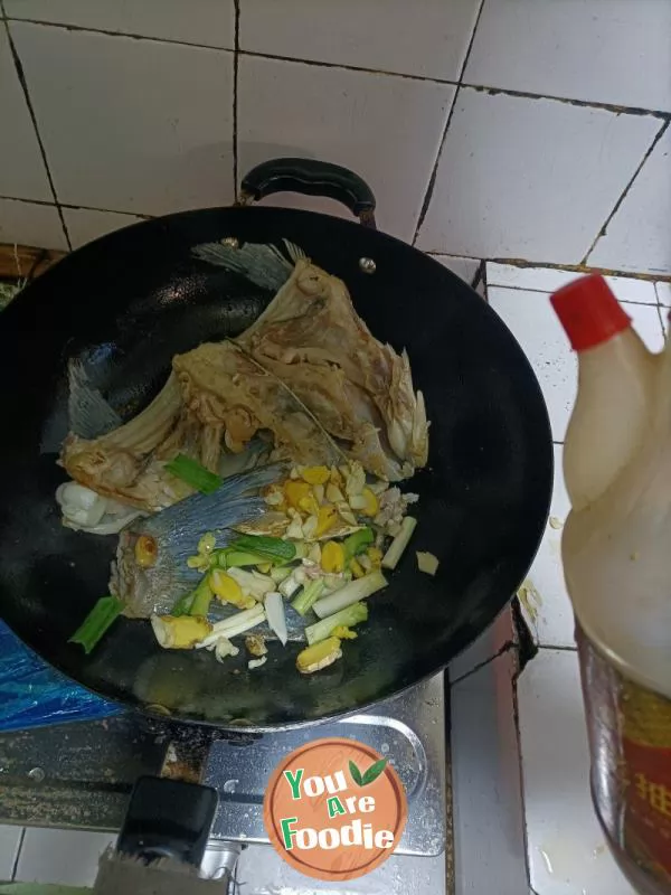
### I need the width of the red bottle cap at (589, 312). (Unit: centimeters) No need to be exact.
3 centimeters

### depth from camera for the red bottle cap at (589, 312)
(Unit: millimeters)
578 millimeters

